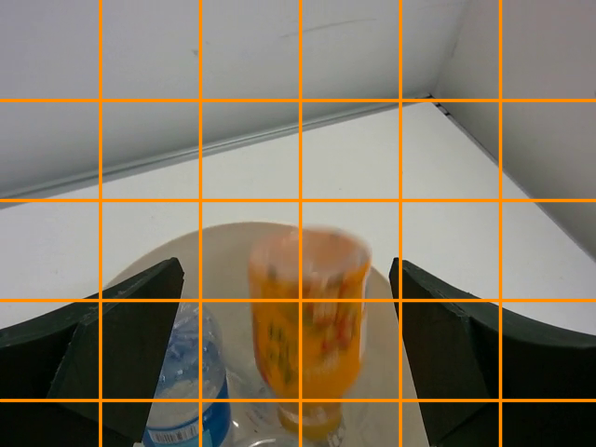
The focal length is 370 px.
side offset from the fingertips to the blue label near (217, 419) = 0.047 meters to the left
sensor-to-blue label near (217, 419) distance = 0.230 meters
